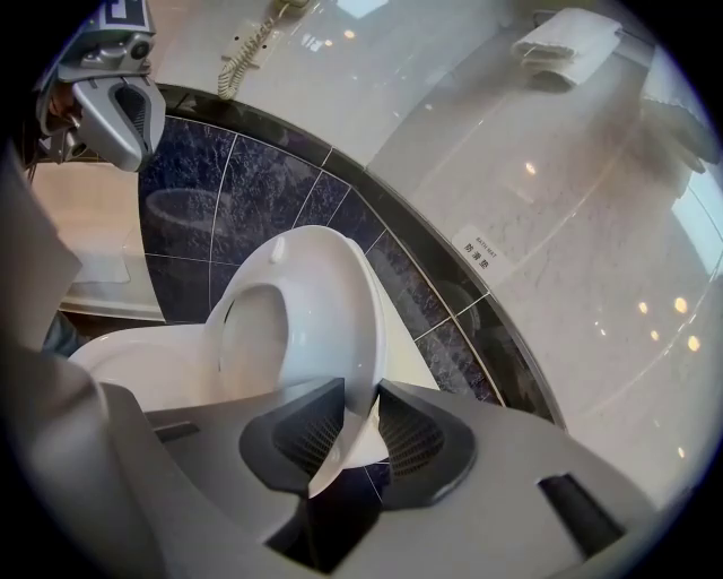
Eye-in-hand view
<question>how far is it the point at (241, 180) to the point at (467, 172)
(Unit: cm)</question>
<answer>Approximately 50.0 cm.</answer>
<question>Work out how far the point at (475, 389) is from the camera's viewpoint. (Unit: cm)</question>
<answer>Approximately 21.3 cm.</answer>
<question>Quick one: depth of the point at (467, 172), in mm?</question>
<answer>Approximately 233 mm.</answer>
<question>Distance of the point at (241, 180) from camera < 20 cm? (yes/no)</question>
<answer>No.</answer>
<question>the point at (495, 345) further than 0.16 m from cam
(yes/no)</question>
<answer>Yes.</answer>
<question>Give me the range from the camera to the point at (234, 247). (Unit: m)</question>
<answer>Approximately 0.460 m.</answer>
